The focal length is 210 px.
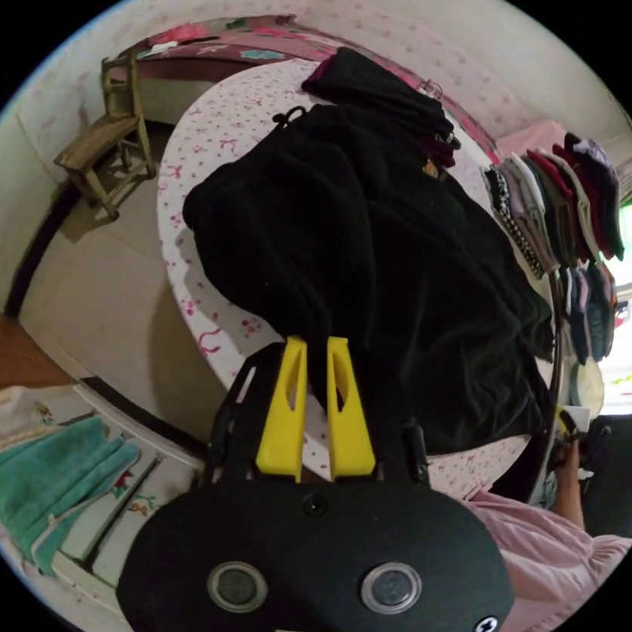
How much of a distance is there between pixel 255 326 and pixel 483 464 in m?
0.505

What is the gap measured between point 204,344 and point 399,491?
0.641 feet

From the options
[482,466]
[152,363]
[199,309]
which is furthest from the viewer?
[152,363]

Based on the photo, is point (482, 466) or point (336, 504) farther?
point (482, 466)

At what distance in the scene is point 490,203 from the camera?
50.4 cm

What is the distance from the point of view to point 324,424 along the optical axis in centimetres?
21.1

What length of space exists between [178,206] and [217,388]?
0.918m

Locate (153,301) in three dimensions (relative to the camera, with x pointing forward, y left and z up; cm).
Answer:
(89.7, 81.1, 9.0)

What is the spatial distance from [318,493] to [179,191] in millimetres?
308

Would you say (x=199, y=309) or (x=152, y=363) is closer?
(x=199, y=309)

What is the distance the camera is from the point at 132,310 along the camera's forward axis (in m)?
0.853

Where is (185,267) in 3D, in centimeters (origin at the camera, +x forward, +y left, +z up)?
(19.6, 13.4, 5.2)

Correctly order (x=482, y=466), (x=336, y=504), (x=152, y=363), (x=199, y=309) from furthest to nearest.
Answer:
(x=152, y=363) > (x=482, y=466) > (x=199, y=309) > (x=336, y=504)

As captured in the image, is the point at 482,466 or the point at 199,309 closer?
the point at 199,309

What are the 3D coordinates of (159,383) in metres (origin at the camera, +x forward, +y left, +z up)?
(0.842, 0.762, -0.306)

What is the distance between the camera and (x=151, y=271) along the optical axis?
3.014ft

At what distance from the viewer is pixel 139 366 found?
0.820 metres

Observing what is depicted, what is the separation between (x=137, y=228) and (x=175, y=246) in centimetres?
121.4

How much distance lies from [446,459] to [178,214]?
19.82 inches

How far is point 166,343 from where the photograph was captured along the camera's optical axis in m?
0.888

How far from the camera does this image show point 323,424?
0.211 metres

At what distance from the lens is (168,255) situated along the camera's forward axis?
19.3cm

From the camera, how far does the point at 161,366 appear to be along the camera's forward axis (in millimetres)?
860
